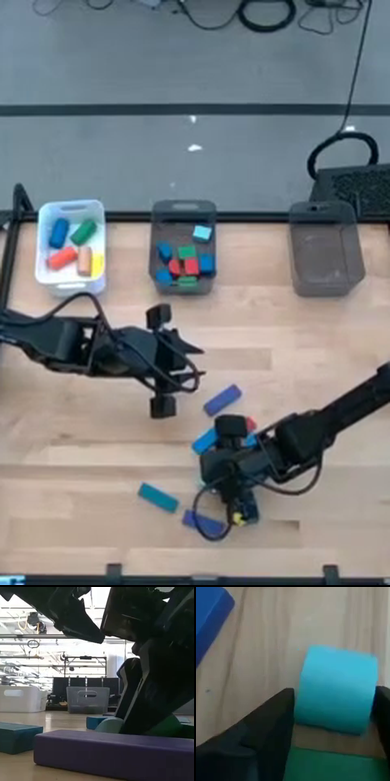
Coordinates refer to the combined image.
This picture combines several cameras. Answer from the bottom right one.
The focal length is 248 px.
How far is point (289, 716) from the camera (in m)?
0.090
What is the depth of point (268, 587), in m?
0.116
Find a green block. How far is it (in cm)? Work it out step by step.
Pixel: (330, 772)
Opposite edges: (287, 768), (388, 768)
Size in pixels = 388 - 287 = 101 px
Real size: about 3.6 cm
Depth = focal length * real size / size in pixels = 248 * 3.6 / 101 = 8.8 cm
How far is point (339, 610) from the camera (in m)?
0.112
